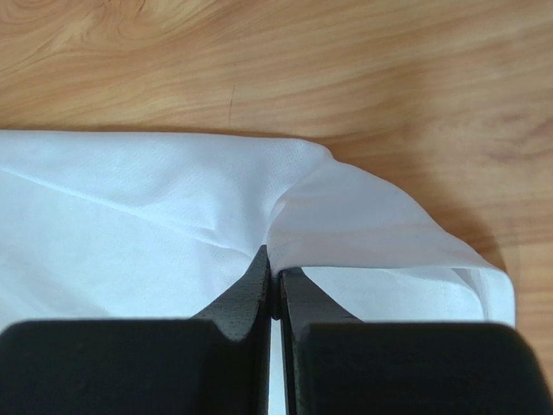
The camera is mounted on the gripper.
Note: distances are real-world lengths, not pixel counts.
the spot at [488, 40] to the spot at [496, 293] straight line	104 mm.
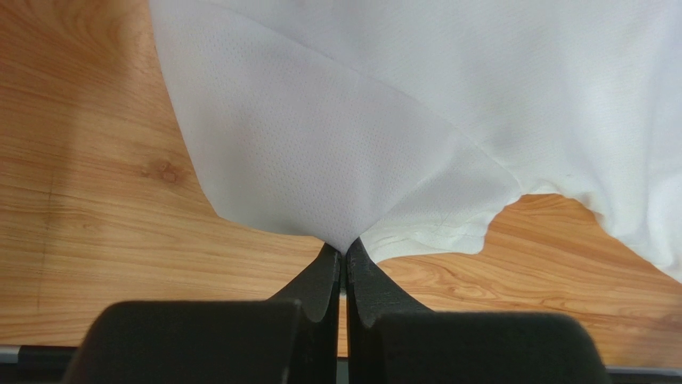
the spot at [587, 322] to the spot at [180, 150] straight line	355 mm.
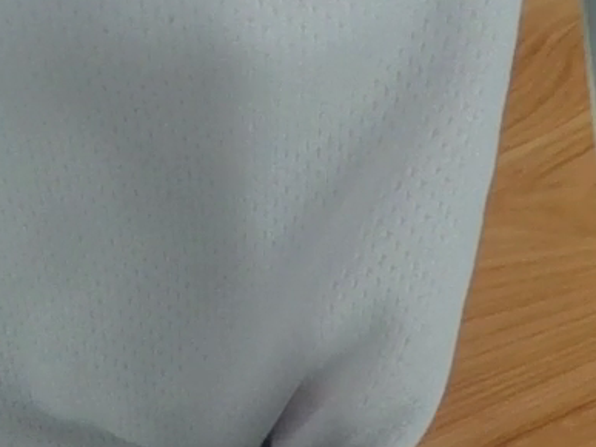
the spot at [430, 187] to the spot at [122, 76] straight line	42 mm.
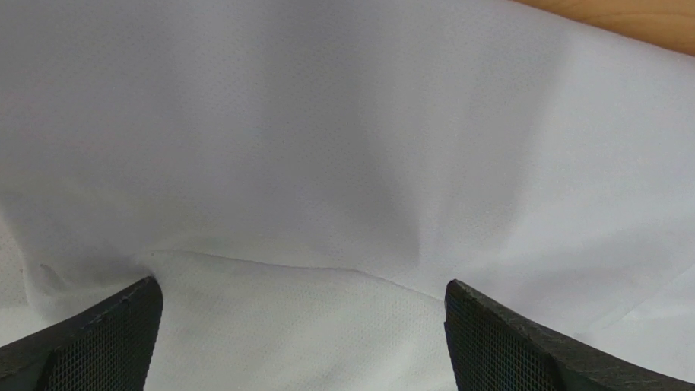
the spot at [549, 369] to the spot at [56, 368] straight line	85 mm.
